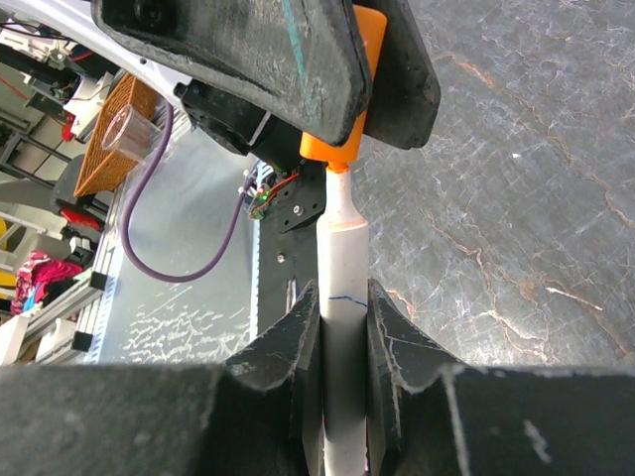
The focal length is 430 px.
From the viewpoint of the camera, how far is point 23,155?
14.490ft

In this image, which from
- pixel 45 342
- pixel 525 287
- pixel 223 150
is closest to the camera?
pixel 525 287

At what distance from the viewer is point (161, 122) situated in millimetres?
903

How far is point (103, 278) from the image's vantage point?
0.756 metres

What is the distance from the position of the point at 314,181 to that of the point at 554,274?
0.261 metres

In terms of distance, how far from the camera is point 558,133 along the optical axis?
0.973 ft

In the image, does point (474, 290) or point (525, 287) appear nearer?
point (525, 287)

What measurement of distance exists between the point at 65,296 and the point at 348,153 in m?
0.847

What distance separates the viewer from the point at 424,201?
357 mm

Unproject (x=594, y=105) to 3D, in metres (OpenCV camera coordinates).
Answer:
(0.195, -0.093, 0.285)

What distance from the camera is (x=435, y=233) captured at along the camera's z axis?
13.23 inches

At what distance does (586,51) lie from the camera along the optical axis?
306 mm

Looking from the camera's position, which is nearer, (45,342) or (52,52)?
(45,342)

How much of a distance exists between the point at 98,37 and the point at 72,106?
103.6 cm

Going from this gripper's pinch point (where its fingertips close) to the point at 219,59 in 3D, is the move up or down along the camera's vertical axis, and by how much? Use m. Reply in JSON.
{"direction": "up", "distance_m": 0.058}

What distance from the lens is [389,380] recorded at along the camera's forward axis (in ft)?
0.217

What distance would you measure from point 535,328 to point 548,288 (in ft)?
0.089

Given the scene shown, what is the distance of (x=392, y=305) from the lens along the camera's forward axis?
11.4cm

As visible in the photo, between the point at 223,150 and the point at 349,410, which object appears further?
the point at 223,150

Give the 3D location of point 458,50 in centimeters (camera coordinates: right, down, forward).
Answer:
(13.6, -18.1, 40.1)

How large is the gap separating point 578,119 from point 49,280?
325.6 centimetres

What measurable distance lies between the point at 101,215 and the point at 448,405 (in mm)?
1153

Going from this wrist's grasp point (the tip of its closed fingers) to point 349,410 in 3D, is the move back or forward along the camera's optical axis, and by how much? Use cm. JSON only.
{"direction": "back", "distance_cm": 3.7}

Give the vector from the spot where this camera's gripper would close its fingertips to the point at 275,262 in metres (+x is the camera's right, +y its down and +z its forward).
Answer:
(-0.053, 0.008, 0.306)

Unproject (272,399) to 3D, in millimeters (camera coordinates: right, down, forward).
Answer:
(-5, 17, 45)

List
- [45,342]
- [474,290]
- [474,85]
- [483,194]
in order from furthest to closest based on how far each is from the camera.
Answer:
[45,342] → [474,85] → [483,194] → [474,290]

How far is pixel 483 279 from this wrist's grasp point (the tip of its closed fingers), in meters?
0.178
